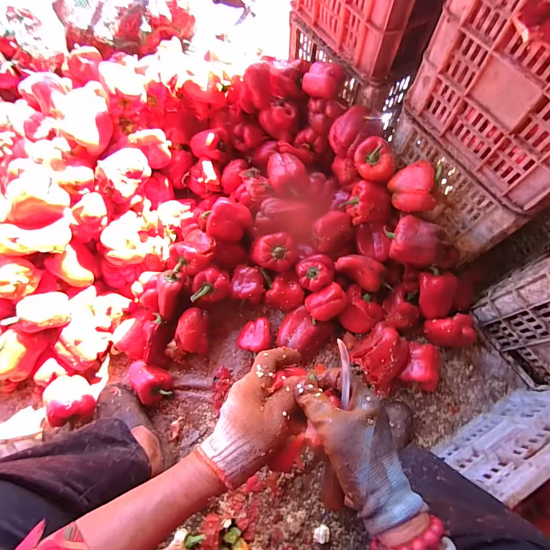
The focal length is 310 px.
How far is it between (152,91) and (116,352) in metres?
0.641

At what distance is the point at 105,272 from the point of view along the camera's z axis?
778 millimetres

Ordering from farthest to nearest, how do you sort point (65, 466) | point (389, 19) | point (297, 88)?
point (297, 88) → point (389, 19) → point (65, 466)

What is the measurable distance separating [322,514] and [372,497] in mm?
482

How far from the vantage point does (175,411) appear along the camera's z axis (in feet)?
2.381

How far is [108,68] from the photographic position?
0.699 meters

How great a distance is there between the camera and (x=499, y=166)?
0.560 metres

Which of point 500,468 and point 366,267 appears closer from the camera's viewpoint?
point 500,468

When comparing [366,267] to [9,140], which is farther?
[9,140]

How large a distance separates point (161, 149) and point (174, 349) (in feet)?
1.604

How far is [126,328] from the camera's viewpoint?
752 mm

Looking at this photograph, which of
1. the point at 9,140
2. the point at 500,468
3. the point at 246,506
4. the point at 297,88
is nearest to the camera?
the point at 500,468

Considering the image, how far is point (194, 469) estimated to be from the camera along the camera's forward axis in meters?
0.299

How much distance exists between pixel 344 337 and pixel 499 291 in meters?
0.345

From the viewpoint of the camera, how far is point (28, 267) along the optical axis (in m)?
0.668

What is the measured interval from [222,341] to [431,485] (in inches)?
19.94

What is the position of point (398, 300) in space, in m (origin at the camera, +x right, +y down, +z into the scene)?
(0.291, 0.060, 0.742)

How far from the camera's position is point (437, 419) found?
0.716 m

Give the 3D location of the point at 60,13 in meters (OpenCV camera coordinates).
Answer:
(-0.717, -0.874, 1.053)

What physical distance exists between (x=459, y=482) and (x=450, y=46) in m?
0.680

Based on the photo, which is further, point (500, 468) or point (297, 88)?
point (297, 88)

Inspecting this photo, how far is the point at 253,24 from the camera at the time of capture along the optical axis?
1.201 meters

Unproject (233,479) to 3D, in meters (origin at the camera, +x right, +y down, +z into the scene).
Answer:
(-0.040, 0.195, 0.300)
